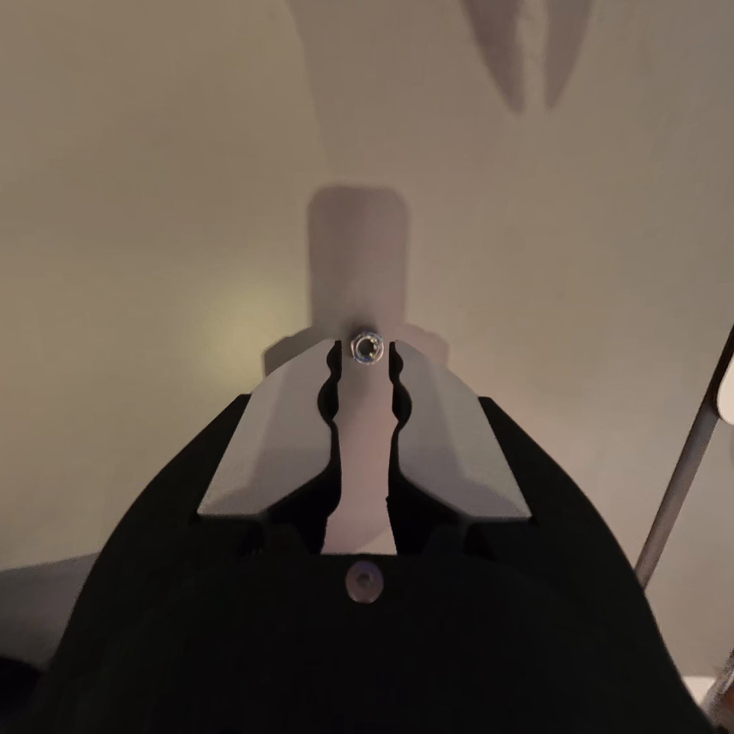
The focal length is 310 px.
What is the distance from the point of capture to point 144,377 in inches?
5.77

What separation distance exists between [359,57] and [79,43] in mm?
107

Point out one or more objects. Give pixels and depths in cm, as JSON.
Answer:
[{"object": "small silver nut", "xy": [366, 348], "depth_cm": 15.2}]

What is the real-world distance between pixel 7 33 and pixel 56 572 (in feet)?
0.764

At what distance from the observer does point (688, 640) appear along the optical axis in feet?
0.960

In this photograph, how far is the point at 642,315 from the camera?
0.197 m

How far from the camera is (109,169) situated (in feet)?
0.413

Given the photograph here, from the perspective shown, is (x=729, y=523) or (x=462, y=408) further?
(x=729, y=523)

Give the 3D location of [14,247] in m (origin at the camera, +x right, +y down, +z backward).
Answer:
(-0.144, -0.048, -0.125)

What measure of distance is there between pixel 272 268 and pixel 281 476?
0.357 feet

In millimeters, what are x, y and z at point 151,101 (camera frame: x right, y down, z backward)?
(-86, -106, -124)

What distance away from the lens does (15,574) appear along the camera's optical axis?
154mm

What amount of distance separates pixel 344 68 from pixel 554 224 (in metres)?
0.130

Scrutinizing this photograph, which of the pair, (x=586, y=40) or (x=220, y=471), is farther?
(x=586, y=40)

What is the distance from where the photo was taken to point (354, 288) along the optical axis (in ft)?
0.515

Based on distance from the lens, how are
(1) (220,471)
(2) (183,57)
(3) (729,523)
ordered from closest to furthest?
1. (1) (220,471)
2. (2) (183,57)
3. (3) (729,523)

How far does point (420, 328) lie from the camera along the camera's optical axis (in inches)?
6.65

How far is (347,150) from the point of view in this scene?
0.465 ft
